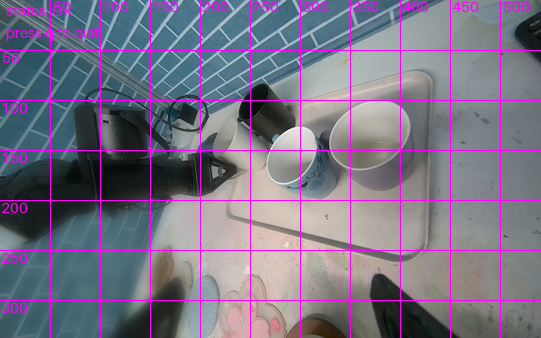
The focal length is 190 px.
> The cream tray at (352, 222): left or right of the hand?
right
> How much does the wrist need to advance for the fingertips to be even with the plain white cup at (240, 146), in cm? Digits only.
29
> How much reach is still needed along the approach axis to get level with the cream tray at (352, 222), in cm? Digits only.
16
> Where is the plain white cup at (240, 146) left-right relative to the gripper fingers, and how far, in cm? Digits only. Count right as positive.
-6
